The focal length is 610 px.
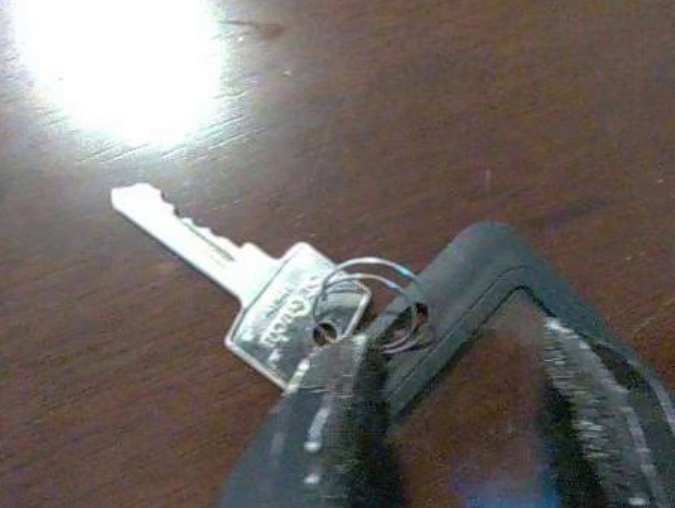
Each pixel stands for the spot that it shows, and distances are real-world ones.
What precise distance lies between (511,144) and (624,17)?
44mm

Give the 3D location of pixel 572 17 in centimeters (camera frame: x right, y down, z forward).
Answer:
(5.4, -5.5, 13.9)

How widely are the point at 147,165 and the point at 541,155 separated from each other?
82mm

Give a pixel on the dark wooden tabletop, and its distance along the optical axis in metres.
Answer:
(581, 89), 0.136 metres

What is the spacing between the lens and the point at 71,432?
11.3 cm

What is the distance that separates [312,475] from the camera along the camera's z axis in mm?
75

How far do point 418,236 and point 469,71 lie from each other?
4.0 cm

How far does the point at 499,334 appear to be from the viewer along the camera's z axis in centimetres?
11.9

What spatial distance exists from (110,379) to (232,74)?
0.065 metres

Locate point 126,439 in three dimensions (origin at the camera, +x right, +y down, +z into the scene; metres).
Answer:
(-0.038, 0.034, 0.113)

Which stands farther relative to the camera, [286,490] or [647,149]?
[647,149]

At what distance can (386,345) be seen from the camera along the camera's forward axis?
115 mm

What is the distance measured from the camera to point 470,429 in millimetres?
115

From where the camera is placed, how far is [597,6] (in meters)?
0.140

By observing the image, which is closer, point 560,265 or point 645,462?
point 645,462

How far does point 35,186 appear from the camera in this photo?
12.2 cm

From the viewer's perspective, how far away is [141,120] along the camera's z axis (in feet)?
0.415
